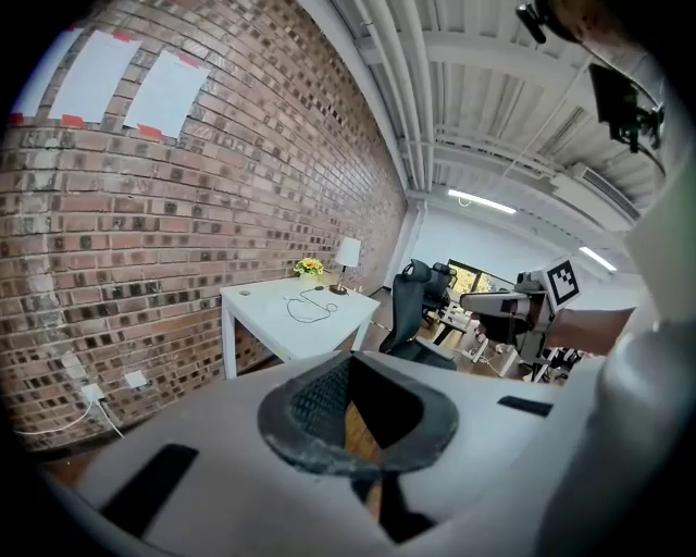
(1) For the spot at (462,276) and the spot at (446,157), which is farther from the camera?
Solution: the spot at (462,276)
(2) Please compare the spot at (493,267) and the spot at (334,287) and say which is nearer to the camera.
Solution: the spot at (334,287)
(3) i need the depth for the lamp at (348,256)
Solution: 3.4 ft
